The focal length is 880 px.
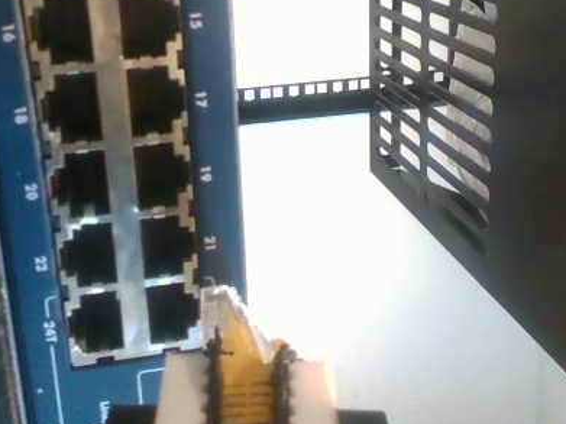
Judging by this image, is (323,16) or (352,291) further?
(352,291)

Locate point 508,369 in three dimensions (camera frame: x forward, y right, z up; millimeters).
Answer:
(3809, 955, -667)

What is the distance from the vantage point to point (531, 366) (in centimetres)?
382.6

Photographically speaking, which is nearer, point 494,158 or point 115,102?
point 115,102

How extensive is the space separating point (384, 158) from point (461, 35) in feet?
0.57

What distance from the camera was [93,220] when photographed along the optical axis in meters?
0.16

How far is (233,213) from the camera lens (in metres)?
0.17

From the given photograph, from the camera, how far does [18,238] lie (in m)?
0.16

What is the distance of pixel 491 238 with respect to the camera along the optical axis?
0.43m

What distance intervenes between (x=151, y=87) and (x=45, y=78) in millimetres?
18

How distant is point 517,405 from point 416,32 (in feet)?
12.24

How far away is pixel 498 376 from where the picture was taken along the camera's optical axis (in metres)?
3.82

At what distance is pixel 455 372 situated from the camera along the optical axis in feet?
12.22

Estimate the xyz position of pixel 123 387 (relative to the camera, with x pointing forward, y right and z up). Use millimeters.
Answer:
(173, -31, -34)

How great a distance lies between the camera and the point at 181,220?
0.16 m

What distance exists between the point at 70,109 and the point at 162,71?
17 mm

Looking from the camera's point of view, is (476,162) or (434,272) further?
(434,272)

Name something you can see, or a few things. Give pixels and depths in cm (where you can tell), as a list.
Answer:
- switch [94,129]: 15.3 cm
- cable [246,411]
